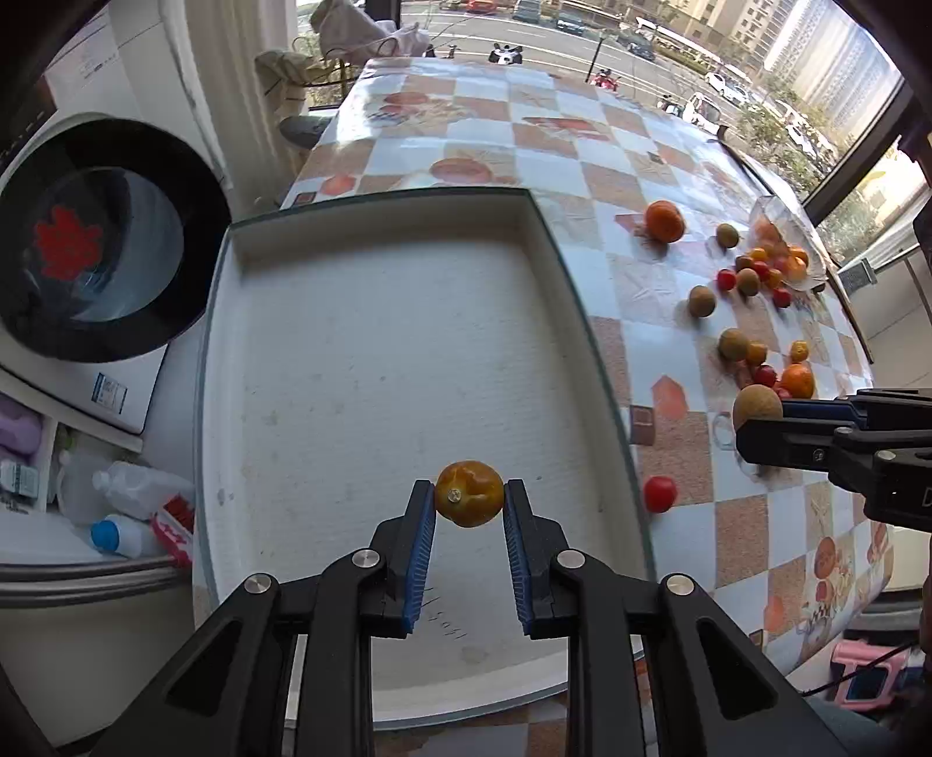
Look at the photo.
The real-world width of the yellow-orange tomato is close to 0.9 inches.
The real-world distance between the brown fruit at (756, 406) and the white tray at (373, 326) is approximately 7.8 inches.
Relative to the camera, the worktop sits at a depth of 12.0 inches.
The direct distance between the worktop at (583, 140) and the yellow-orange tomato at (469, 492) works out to 15.2 inches.
